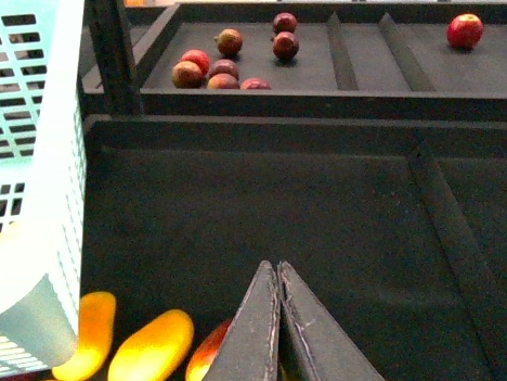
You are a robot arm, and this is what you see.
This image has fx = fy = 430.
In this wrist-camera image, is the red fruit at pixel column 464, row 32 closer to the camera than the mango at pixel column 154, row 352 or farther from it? Farther.
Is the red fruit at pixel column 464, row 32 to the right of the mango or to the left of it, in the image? Right.
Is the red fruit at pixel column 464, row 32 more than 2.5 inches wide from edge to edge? Yes.
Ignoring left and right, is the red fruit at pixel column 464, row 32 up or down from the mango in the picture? Up.
